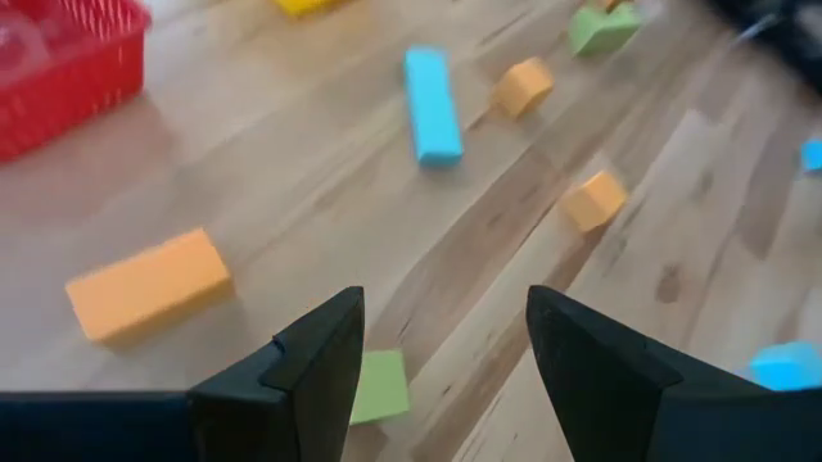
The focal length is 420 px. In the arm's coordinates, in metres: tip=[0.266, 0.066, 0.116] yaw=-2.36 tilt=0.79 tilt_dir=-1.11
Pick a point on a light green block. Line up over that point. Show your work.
Light green block: at (600, 31)
Going straight down, the gripper lands at: (358, 360)
Offset right in the image ≈ 0.200 m
Offset up in the image ≈ 0.286 m
Image right, in the arm's axes = (cos(yaw), sin(yaw)) = (cos(-2.36), sin(-2.36)) = (-0.710, -0.704)
Image up, in the arm's axes = (-sin(yaw), cos(yaw)) = (0.704, -0.710)
Move = offset right * image right + offset up * image up = 0.200 * (-0.710, -0.704) + 0.286 * (0.704, -0.710) = (0.059, -0.344) m
Target = tip + move = (0.266, 0.066) + (0.059, -0.344) = (0.325, -0.278) m
Length of the move = sqrt(0.059^2 + (-0.344)^2) = 0.349 m
Lined up already (within 0.02 m)? 0.349 >= 0.02, so no
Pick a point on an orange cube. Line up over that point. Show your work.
Orange cube: at (595, 200)
Going straight down, the gripper lands at: (358, 360)
Offset right in the image ≈ 0.155 m
Offset up in the image ≈ 0.108 m
Image right, in the arm's axes = (cos(yaw), sin(yaw)) = (cos(-2.36), sin(-2.36)) = (-0.710, -0.704)
Image up, in the arm's axes = (-sin(yaw), cos(yaw)) = (0.704, -0.710)
Move = offset right * image right + offset up * image up = 0.155 * (-0.710, -0.704) + 0.108 * (0.704, -0.710) = (-0.034, -0.186) m
Target = tip + move = (0.266, 0.066) + (-0.034, -0.186) = (0.232, -0.120) m
Length of the move = sqrt((-0.034)^2 + (-0.186)^2) = 0.189 m
Lined up already (within 0.02 m)? 0.189 >= 0.02, so no
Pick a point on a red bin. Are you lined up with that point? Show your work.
Red bin: at (49, 102)
Going straight down, the gripper lands at: (358, 360)
Offset right in the image ≈ -0.159 m
Offset up in the image ≈ 0.108 m
Image right, in the arm's axes = (cos(yaw), sin(yaw)) = (cos(-2.36), sin(-2.36)) = (-0.710, -0.704)
Image up, in the arm's axes = (-sin(yaw), cos(yaw)) = (0.704, -0.710)
Move = offset right * image right + offset up * image up = -0.159 * (-0.710, -0.704) + 0.108 * (0.704, -0.710) = (0.189, 0.035) m
Target = tip + move = (0.266, 0.066) + (0.189, 0.035) = (0.455, 0.101) m
Length of the move = sqrt(0.189^2 + 0.035^2) = 0.192 m
Lined up (within 0.02 m)? 0.192 >= 0.02, so no
